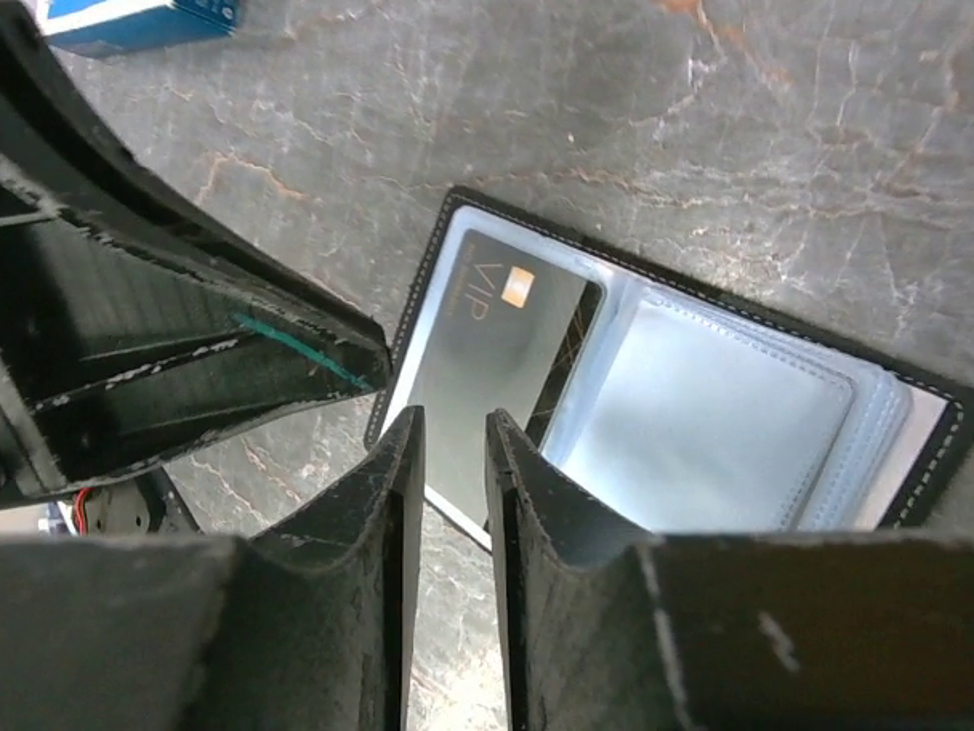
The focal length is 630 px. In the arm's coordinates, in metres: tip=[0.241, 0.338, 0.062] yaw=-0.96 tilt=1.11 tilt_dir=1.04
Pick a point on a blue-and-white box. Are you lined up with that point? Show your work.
Blue-and-white box: at (100, 8)
Spot straight below the gripper: (550, 415)
Offset right in the picture ≈ -0.259 m
Offset up in the picture ≈ 0.214 m
Picture right, in the arm's axes = (cos(yaw), sin(yaw)) = (cos(-0.96), sin(-0.96)) = (0.574, -0.819)
Picture up, in the arm's axes = (-sin(yaw), cos(yaw)) = (0.819, 0.574)
Move = offset right × picture right + offset up × picture up = -0.259 × (0.574, -0.819) + 0.214 × (0.819, 0.574) = (0.027, 0.335) m
Target = tip + move = (0.241, 0.338) + (0.027, 0.335) = (0.268, 0.673) m
Length of the move = √(0.027² + 0.335²) = 0.336 m
Lined up (within 0.02 m)? 0.336 ≥ 0.02, so no
